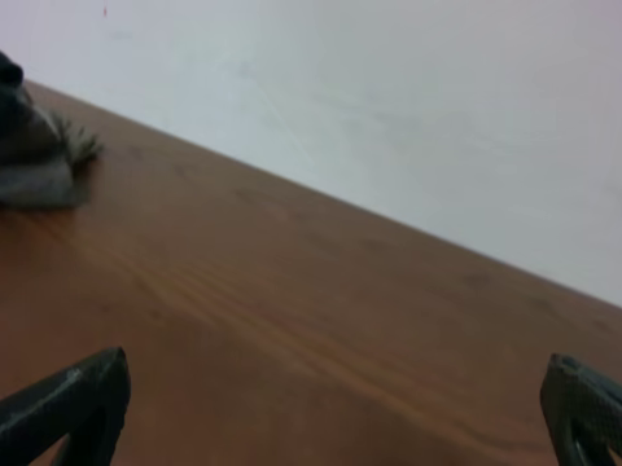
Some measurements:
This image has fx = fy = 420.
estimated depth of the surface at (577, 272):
553 millimetres
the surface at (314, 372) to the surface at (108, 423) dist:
264 millimetres
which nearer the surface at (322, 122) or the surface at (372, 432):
The surface at (372, 432)
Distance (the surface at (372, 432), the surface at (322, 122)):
454 millimetres
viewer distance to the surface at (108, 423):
90 millimetres
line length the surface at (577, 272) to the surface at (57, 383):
629 millimetres
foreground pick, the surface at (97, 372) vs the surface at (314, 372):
The surface at (97, 372)
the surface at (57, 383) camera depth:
76 millimetres
